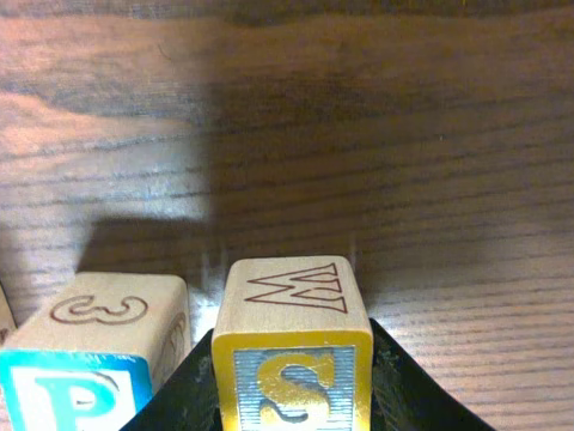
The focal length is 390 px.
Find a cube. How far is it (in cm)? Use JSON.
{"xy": [292, 341], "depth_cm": 7.3}
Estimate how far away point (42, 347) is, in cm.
7.4
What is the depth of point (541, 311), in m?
0.104
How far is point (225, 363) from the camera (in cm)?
7.4
